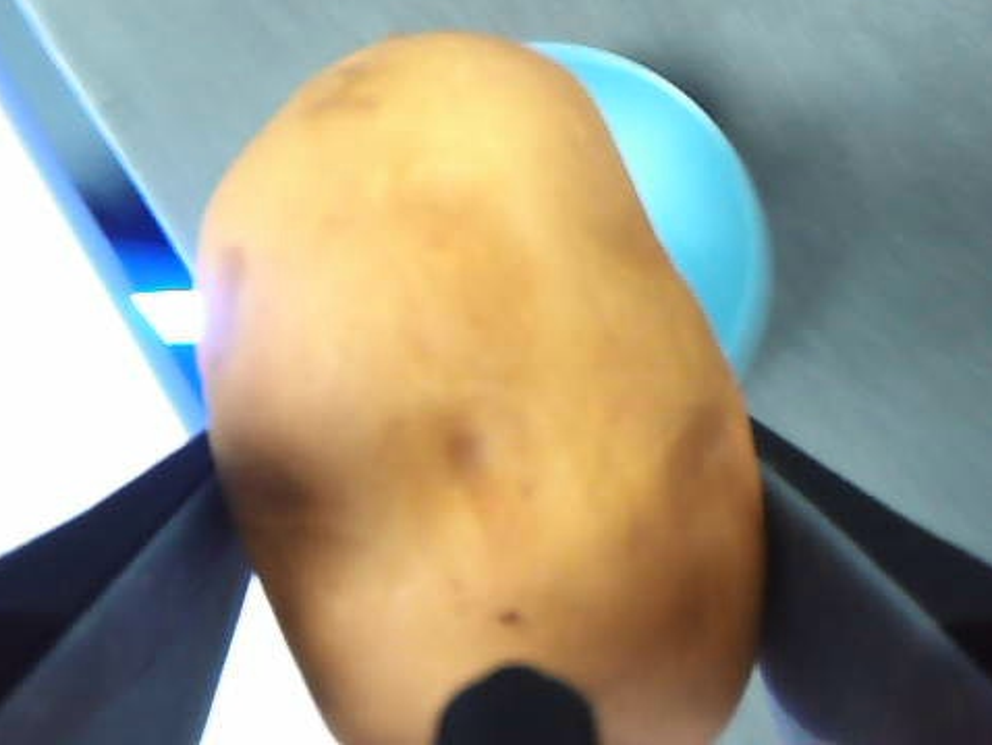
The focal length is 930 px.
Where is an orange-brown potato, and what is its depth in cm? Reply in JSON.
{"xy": [484, 455], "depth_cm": 8.2}
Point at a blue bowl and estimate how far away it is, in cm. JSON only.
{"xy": [692, 183], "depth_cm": 28.4}
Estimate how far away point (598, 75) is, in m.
0.267
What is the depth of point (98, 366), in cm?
33.0
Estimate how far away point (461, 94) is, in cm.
9.8
